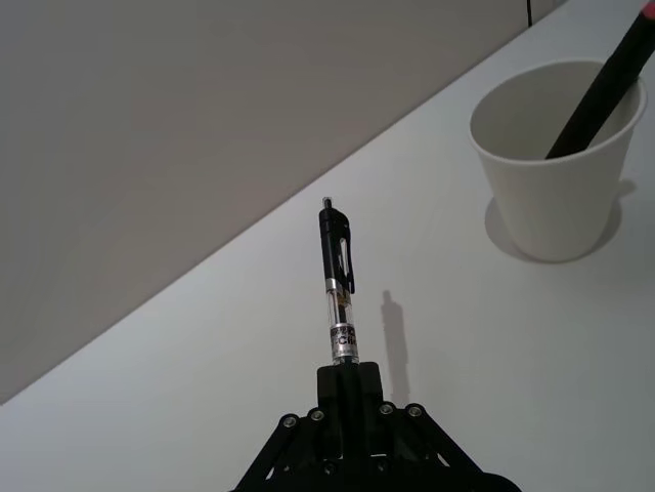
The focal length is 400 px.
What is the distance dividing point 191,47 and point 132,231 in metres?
0.20

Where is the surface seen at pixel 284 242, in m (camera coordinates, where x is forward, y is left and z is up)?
(0.426, 0.048, -0.003)

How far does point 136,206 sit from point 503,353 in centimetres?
36.3

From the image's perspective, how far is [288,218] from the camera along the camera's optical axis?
1.467ft

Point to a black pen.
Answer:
(338, 282)

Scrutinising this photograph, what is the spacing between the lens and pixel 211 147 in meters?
0.41

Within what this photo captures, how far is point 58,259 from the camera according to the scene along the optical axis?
407 millimetres

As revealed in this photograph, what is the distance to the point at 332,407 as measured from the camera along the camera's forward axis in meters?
0.15

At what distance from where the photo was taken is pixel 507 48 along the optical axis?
0.47m

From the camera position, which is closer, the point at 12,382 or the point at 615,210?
the point at 615,210

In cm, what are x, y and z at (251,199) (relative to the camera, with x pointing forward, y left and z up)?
(46.2, 8.9, 4.6)

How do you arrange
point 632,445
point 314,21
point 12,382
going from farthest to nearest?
point 12,382 → point 314,21 → point 632,445

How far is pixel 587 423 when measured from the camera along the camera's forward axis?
235mm

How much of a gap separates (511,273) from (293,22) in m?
0.29

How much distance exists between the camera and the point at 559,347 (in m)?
0.26

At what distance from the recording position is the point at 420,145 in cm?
43.3

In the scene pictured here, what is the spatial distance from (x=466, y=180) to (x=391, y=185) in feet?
0.24

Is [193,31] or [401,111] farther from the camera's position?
[401,111]
